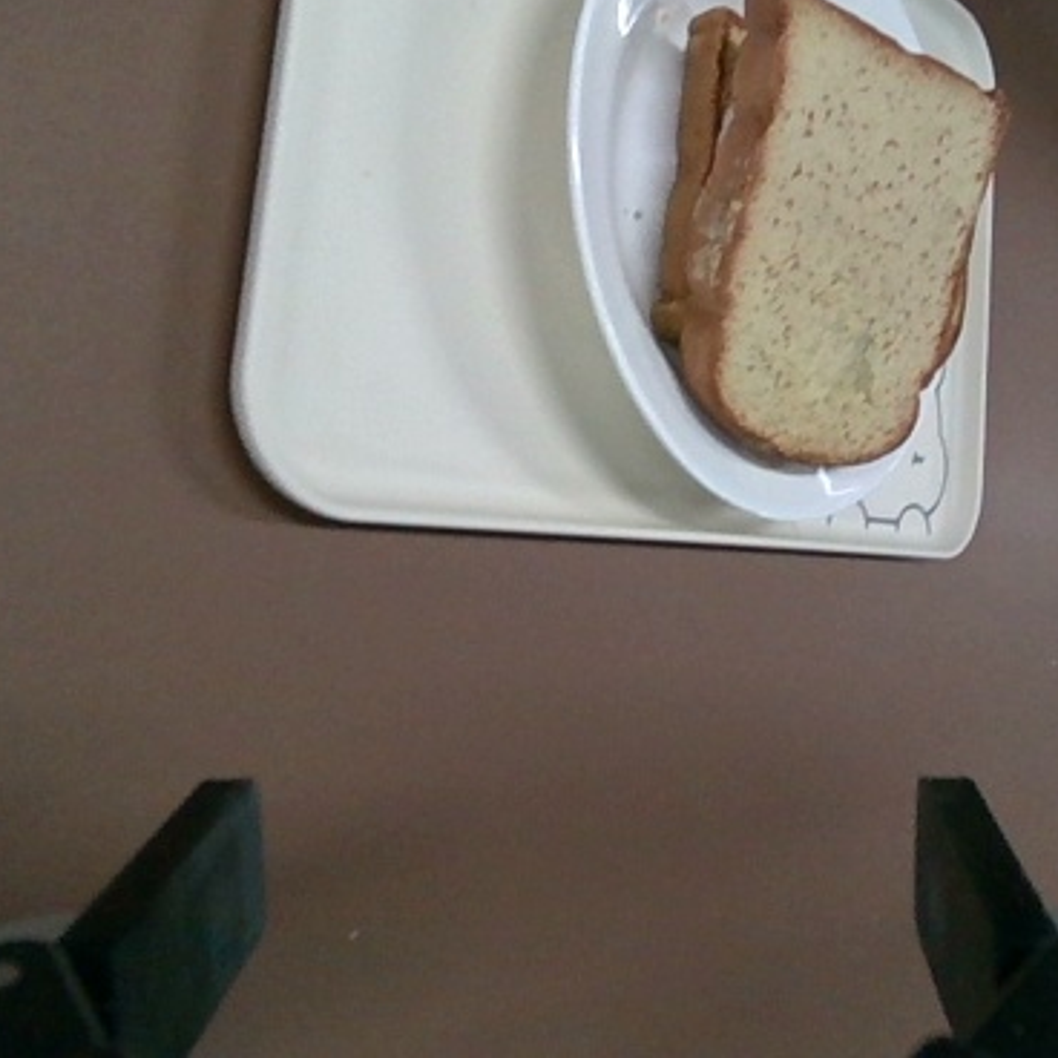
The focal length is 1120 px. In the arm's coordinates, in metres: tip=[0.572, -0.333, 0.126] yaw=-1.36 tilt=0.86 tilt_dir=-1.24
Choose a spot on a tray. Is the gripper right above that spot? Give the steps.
Tray: at (395, 257)
Spot straight below the gripper: (178, 667)
Offset right in the picture ≈ 0.060 m
Offset up in the picture ≈ 0.097 m
Picture right, in the arm's axes = (cos(yaw), sin(yaw)) = (cos(-1.36), sin(-1.36)) = (0.209, -0.978)
Picture up, in the arm's axes = (-sin(yaw), cos(yaw)) = (0.978, 0.209)
Move = offset right · picture right + offset up · picture up = 0.060 · (0.209, -0.978) + 0.097 · (0.978, 0.209) = (0.107, -0.038) m
Target = tip + move = (0.572, -0.333) + (0.107, -0.038) = (0.679, -0.371) m
Length of the move = √(0.107² + (-0.038)²) = 0.114 m
Lined up (within 0.02 m)? 0.114 ≥ 0.02, so no
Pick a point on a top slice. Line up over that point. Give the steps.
Top slice: at (840, 225)
Spot straight below the gripper: (178, 667)
Offset right in the picture ≈ 0.194 m
Offset up in the picture ≈ 0.112 m
Picture right, in the arm's axes = (cos(yaw), sin(yaw)) = (cos(-1.36), sin(-1.36)) = (0.209, -0.978)
Picture up, in the arm's axes = (-sin(yaw), cos(yaw)) = (0.978, 0.209)
Move = offset right · picture right + offset up · picture up = 0.194 · (0.209, -0.978) + 0.112 · (0.978, 0.209) = (0.150, -0.166) m
Target = tip + move = (0.572, -0.333) + (0.150, -0.166) = (0.722, -0.499) m
Length of the move = √(0.150² + (-0.166)²) = 0.224 m
Already lined up (within 0.02 m)? 0.224 ≥ 0.02, so no
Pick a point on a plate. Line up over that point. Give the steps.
Plate: at (622, 110)
Spot straight below the gripper: (178, 667)
Offset right in the picture ≈ 0.149 m
Offset up in the picture ≈ 0.151 m
Picture right, in the arm's axes = (cos(yaw), sin(yaw)) = (cos(-1.36), sin(-1.36)) = (0.209, -0.978)
Picture up, in the arm's axes = (-sin(yaw), cos(yaw)) = (0.978, 0.209)
Move = offset right · picture right + offset up · picture up = 0.149 · (0.209, -0.978) + 0.151 · (0.978, 0.209) = (0.179, -0.114) m
Target = tip + move = (0.572, -0.333) + (0.179, -0.114) = (0.751, -0.447) m
Length of the move = √(0.179² + (-0.114)²) = 0.212 m
Already lined up (within 0.02 m)? 0.212 ≥ 0.02, so no
